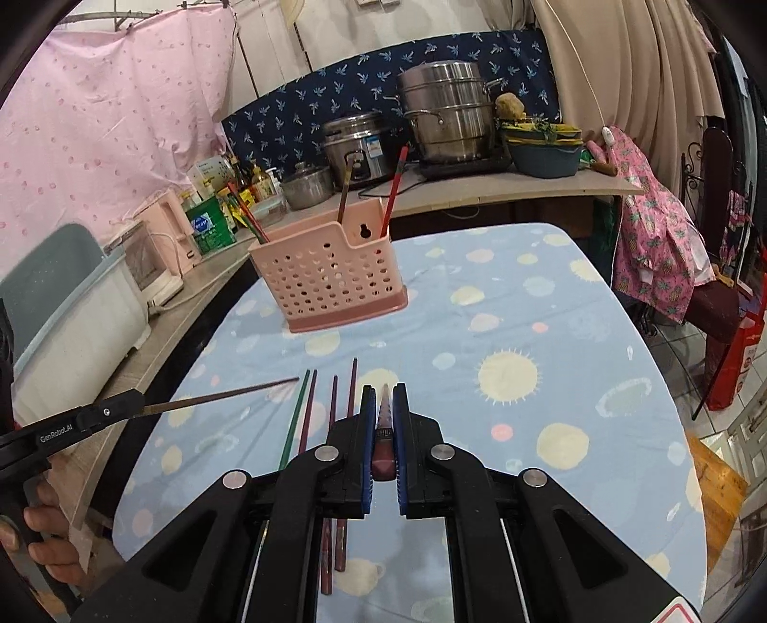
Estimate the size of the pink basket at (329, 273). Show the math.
Actual size ≈ 16.1 cm
Edges: (312, 216), (344, 324)
Apparent size = sqrt((344 - 312)^2 + (324 - 216)^2) = 113 px
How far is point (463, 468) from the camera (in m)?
0.065
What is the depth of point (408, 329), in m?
0.370
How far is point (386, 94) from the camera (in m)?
0.914
